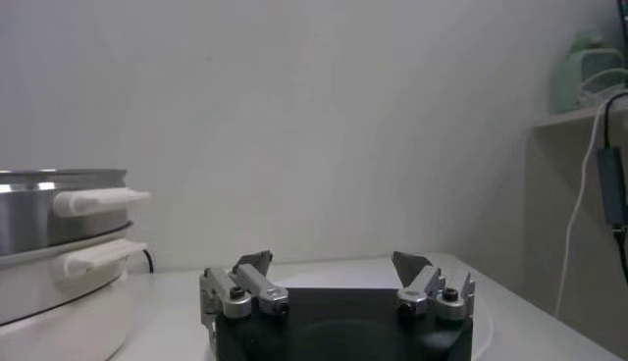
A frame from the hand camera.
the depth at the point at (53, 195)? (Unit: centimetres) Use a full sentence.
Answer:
The point at (53, 195) sits 30.4 cm from the camera.
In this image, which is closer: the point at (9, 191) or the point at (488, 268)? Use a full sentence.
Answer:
Looking at the point at (9, 191) and the point at (488, 268), what sits nearer the lens is the point at (9, 191).
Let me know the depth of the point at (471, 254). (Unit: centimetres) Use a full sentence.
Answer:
The camera sees the point at (471, 254) at a depth of 74.5 cm.
